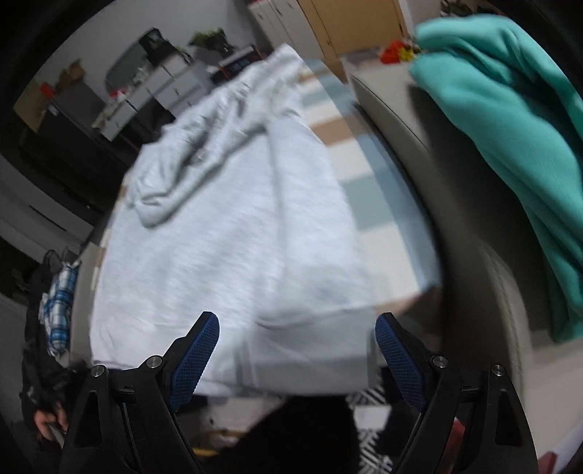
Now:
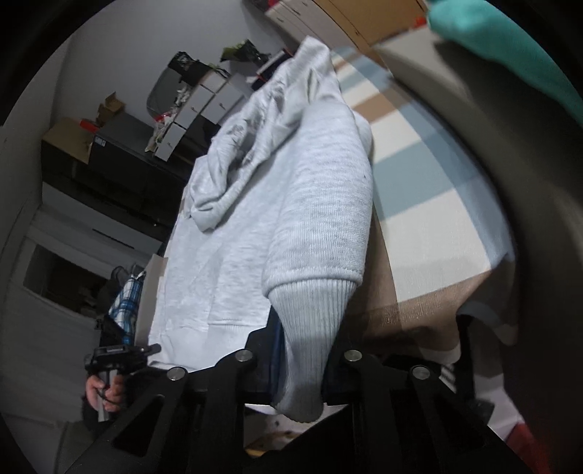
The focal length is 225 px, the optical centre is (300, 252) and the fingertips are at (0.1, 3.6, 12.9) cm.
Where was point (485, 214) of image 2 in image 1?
[419, 247]
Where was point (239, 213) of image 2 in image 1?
[187, 214]
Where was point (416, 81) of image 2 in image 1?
[381, 117]
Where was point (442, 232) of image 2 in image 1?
[379, 259]
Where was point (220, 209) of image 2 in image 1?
[166, 206]
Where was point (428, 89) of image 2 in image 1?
[392, 129]
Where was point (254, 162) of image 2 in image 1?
[207, 164]
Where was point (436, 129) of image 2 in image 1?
[388, 165]
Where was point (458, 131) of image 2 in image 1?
[408, 171]
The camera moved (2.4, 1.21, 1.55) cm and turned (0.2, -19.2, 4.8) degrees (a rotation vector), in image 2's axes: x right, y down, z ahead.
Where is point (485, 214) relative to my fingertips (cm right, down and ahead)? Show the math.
Match in image 1: (419, 247)
Lens distortion: too large to triangulate
Depth ≈ 11.2 cm
Right of the camera ≈ 12.5 cm
Down from the camera ≈ -2.6 cm
From the fingertips = (right, down, depth) − fingertips = (12.5, -2.6, 11.2) − (0.1, 3.6, 12.9) = (12.4, -6.2, -1.7) cm
Between the fingers? no
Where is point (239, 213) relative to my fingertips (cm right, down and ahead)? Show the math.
Match in image 1: (187, 214)
Lens distortion: too large to triangulate
Depth ≈ 31.2 cm
Right of the camera ≈ -8.8 cm
Down from the camera ≈ -5.7 cm
From the fingertips = (right, down, depth) − fingertips = (-8.8, -5.7, 31.2) − (0.1, 3.6, 12.9) = (-8.9, -9.3, 18.3) cm
Between the fingers? no
